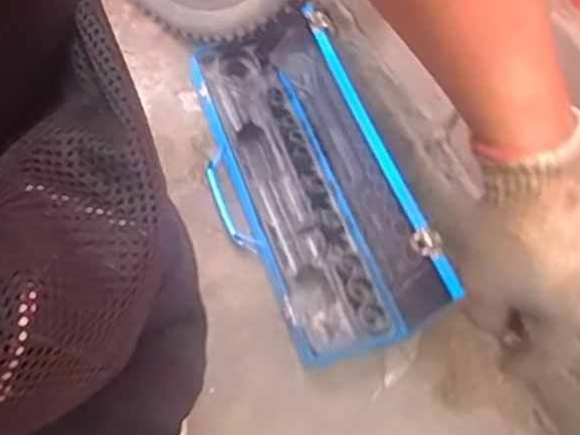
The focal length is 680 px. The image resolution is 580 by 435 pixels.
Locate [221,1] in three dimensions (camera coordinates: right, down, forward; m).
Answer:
(-0.081, -0.252, 0.777)

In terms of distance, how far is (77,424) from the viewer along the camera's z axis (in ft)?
1.06

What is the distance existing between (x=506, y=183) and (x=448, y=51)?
0.260 ft

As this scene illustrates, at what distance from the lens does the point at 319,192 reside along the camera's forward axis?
0.81 m

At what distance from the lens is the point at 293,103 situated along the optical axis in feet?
2.82

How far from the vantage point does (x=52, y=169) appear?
0.674ft

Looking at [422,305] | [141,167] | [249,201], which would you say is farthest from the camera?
[249,201]

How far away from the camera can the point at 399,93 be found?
0.78m

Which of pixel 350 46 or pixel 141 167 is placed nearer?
pixel 141 167

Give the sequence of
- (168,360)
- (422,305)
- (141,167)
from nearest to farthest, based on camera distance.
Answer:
(141,167)
(168,360)
(422,305)

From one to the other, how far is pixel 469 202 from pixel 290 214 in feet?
0.62

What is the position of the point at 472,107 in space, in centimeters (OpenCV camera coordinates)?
(9.6, -6.0, 38.1)

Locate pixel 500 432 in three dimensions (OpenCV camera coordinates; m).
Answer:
(0.205, 0.212, 0.726)

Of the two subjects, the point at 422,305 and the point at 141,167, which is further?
the point at 422,305

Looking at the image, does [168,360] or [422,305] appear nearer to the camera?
[168,360]

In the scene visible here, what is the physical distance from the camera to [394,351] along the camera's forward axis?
0.76 m

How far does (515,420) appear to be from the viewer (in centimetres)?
72.7

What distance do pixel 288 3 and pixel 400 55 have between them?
14.3cm

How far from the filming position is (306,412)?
721mm

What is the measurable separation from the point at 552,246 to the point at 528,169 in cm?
4.9

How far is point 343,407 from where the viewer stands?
72.8 centimetres

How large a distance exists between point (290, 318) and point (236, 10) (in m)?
0.35

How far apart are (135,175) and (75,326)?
4.9cm
